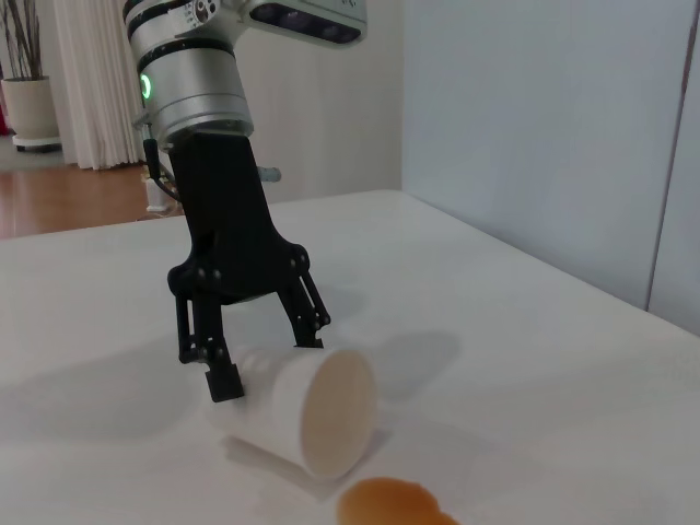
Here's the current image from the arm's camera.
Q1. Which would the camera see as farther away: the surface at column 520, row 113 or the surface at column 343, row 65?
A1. The surface at column 343, row 65

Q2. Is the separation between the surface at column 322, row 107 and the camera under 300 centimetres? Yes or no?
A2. Yes

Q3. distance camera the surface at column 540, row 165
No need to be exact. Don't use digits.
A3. Sixty-three centimetres

